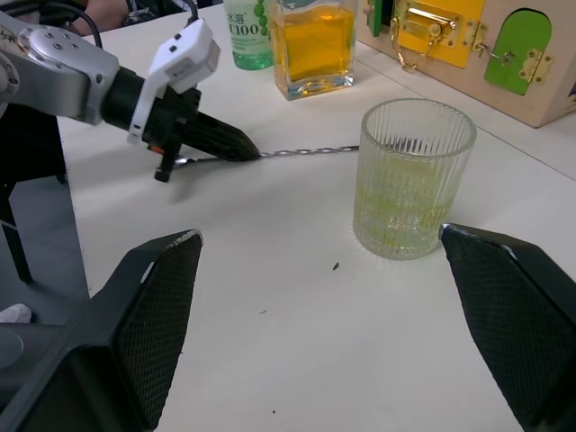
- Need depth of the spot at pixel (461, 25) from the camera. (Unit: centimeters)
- 37.8 cm
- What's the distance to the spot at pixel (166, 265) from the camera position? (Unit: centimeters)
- 7.5 cm
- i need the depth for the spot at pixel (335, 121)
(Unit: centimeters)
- 39.1 cm
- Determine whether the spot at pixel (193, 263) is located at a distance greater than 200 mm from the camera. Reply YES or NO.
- NO
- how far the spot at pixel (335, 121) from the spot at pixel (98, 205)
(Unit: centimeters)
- 25.2 cm
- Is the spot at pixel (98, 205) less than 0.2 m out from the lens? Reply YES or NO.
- NO
